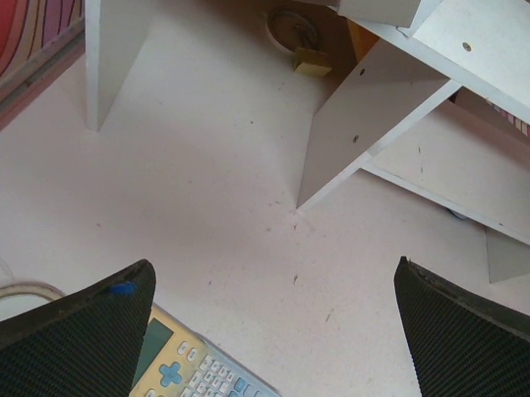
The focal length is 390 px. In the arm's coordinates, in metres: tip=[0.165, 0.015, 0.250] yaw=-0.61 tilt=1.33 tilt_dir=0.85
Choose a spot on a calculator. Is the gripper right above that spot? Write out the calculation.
Calculator: pixel (194, 394)
Where the gripper would land: (168, 341)
Gap right in the image: about 0.026 m
Gap up in the image: about -0.043 m
Image right, in the arm's axes = (cos(yaw), sin(yaw)) = (cos(-0.61), sin(-0.61)) = (0.820, -0.573)
Image up, in the arm's axes = (-sin(yaw), cos(yaw)) = (0.573, 0.820)
Move = gap right * image right + gap up * image up = 0.026 * (0.820, -0.573) + (-0.043) * (0.573, 0.820) = (-0.003, -0.050) m
New position = tip + move = (0.165, 0.015) + (-0.003, -0.050) = (0.162, -0.035) m
Distance to move = sqrt((-0.003)^2 + (-0.050)^2) = 0.050 m
Lined up (within 0.02 m)? 0.050 >= 0.02, so no
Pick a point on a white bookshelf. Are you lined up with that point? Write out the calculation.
White bookshelf: pixel (478, 39)
Where the gripper would land: (168, 341)
Gap right in the image: about 0.161 m
Gap up in the image: about 0.196 m
Image right, in the arm's axes = (cos(yaw), sin(yaw)) = (cos(-0.61), sin(-0.61)) = (0.820, -0.573)
Image up, in the arm's axes = (-sin(yaw), cos(yaw)) = (0.573, 0.820)
Move = gap right * image right + gap up * image up = 0.161 * (0.820, -0.573) + 0.196 * (0.573, 0.820) = (0.244, 0.068) m
New position = tip + move = (0.165, 0.015) + (0.244, 0.068) = (0.409, 0.083) m
Distance to move = sqrt(0.244^2 + 0.068^2) = 0.253 m
Lined up (within 0.02 m)? 0.253 >= 0.02, so no
